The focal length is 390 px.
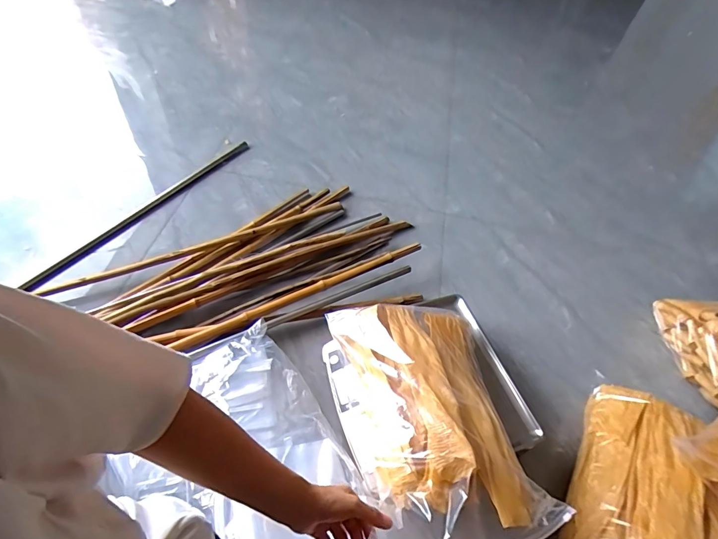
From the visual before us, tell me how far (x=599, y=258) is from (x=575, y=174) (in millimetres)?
314

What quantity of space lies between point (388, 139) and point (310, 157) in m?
0.284

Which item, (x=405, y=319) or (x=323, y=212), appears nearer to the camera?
(x=405, y=319)

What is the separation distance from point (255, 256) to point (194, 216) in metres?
0.246

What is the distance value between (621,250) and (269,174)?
1044 millimetres

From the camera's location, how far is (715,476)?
0.616m

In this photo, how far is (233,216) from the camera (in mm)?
1121

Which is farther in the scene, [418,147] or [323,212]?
[418,147]

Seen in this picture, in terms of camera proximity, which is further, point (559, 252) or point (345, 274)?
point (559, 252)

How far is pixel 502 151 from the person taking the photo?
1.387 m

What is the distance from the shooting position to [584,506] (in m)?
0.654

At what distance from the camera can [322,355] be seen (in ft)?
2.793

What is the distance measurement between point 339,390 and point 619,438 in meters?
0.515

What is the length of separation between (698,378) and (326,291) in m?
0.836

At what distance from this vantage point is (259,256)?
989 millimetres

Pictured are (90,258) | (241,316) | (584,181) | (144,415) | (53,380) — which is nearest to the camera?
(53,380)

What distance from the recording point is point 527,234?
1176 millimetres

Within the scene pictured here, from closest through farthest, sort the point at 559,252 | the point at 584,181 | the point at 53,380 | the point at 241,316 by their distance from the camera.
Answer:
the point at 53,380 < the point at 241,316 < the point at 559,252 < the point at 584,181

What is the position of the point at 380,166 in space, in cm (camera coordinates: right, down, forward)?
(6.3, -33.9, 130.6)

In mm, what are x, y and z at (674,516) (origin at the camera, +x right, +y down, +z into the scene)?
(454, 359, 587)

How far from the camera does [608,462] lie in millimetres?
694

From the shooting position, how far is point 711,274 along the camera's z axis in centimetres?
115.2

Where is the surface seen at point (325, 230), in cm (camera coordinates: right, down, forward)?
(-9.8, -10.6, 108.4)
